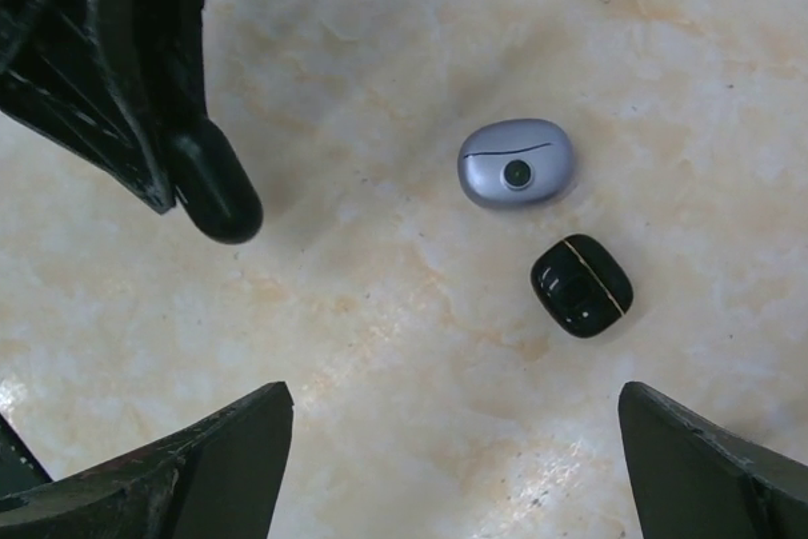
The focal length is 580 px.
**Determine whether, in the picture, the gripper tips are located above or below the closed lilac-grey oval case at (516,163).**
In the picture, the gripper tips are below the closed lilac-grey oval case at (516,163).

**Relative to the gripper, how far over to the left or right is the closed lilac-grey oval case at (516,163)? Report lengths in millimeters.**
29 millimeters to the right, approximately.

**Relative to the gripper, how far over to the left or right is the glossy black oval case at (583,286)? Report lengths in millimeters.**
64 millimeters to the right, approximately.

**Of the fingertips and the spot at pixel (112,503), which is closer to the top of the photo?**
The fingertips are closer to the top edge than the spot at pixel (112,503).

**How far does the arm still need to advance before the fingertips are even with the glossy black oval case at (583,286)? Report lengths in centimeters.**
Estimated 12.9 centimeters.

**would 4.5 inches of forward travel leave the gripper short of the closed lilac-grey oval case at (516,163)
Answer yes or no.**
yes

